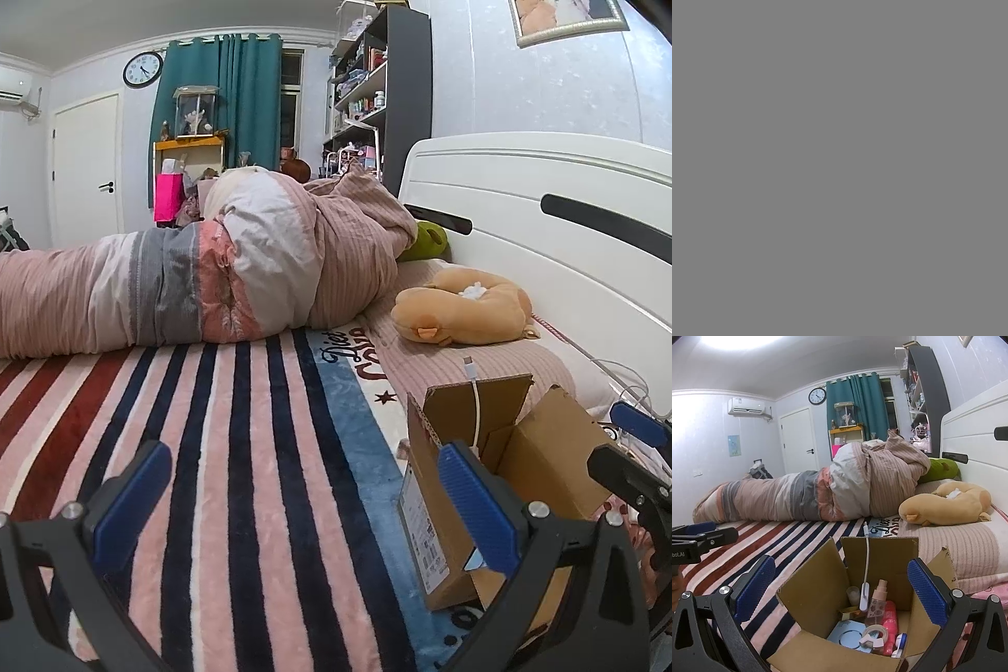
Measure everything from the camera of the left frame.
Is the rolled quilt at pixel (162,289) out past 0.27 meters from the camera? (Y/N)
Y

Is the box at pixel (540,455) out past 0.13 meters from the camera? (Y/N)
Y

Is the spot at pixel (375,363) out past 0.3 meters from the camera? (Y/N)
Y

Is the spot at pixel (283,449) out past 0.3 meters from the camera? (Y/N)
Y

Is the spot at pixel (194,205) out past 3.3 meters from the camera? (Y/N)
N

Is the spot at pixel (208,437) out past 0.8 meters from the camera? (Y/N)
N

